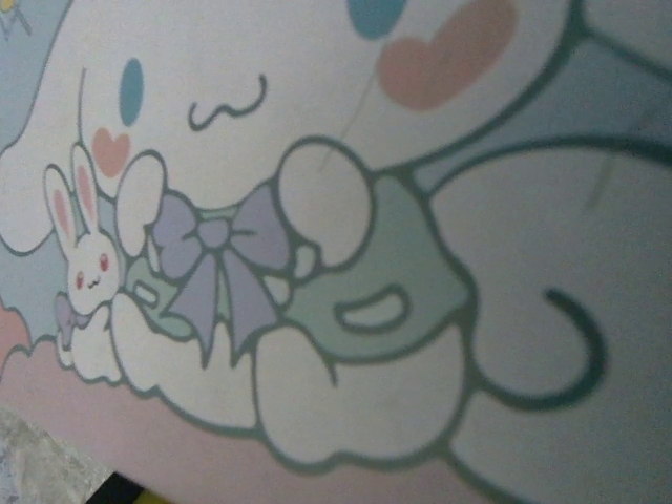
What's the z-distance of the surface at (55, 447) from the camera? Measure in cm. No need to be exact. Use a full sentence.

The scene depth at the surface at (55, 447) is 37 centimetres.

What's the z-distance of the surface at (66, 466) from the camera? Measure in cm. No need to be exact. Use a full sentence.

The scene depth at the surface at (66, 466) is 36 centimetres.

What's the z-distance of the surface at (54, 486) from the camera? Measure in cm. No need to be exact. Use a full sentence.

The scene depth at the surface at (54, 486) is 39 centimetres.

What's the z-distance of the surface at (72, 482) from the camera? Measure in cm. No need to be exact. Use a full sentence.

The scene depth at the surface at (72, 482) is 36 centimetres.

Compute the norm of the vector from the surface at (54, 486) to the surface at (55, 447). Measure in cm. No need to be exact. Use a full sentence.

Between the surface at (54, 486) and the surface at (55, 447), the distance is 6 centimetres.

